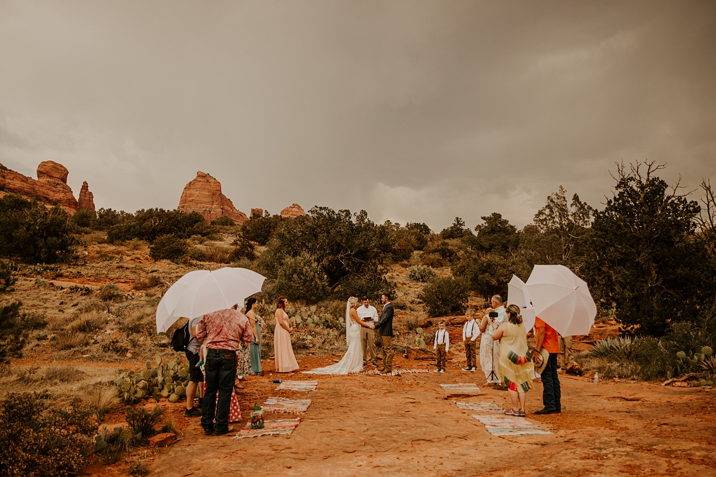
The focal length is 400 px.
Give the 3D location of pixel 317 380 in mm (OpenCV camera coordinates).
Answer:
(-1011, 3557, 10102)

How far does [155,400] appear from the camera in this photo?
795 cm

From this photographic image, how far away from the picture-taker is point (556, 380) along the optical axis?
7.22 meters

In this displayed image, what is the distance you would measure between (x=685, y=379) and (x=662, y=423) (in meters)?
4.49

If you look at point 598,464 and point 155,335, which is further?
point 155,335

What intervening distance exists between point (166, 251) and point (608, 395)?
2733 cm

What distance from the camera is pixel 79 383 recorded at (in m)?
8.76

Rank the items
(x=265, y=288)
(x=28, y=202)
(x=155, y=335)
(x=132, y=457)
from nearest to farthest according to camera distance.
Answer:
(x=132, y=457) < (x=155, y=335) < (x=265, y=288) < (x=28, y=202)

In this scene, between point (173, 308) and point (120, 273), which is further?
point (120, 273)

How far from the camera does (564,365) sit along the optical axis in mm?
12398

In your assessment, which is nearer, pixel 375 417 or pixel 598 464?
pixel 598 464

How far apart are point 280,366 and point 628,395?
26.8 ft

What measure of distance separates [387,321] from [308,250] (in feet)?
32.9

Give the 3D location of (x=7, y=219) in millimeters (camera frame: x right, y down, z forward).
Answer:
(-20905, -1121, 24000)

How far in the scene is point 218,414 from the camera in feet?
19.1

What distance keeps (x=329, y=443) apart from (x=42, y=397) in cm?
548

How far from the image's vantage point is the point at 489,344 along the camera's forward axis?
10.2m

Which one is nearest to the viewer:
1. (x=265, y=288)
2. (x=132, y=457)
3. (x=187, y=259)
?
(x=132, y=457)

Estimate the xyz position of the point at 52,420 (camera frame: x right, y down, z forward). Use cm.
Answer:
(-421, 251, 554)

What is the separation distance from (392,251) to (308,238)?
478 centimetres

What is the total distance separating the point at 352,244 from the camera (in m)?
20.4

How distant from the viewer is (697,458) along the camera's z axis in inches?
162

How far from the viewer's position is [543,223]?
92.3 feet
